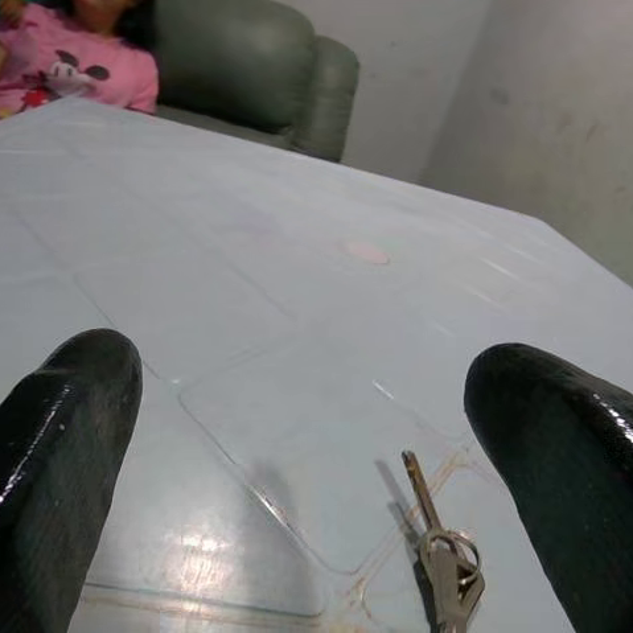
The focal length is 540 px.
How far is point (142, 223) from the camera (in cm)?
40.9
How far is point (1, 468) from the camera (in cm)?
6.0
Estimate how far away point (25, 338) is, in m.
0.247
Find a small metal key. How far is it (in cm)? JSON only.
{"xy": [455, 576], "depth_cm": 18.9}
